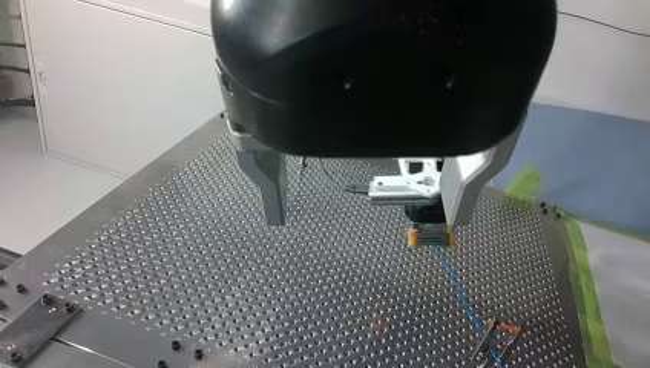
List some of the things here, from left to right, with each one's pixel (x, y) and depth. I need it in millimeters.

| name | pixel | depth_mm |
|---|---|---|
| metal bar | [8, 101] | 2196 |
| green tape | [526, 184] | 1056 |
| green tape | [595, 342] | 710 |

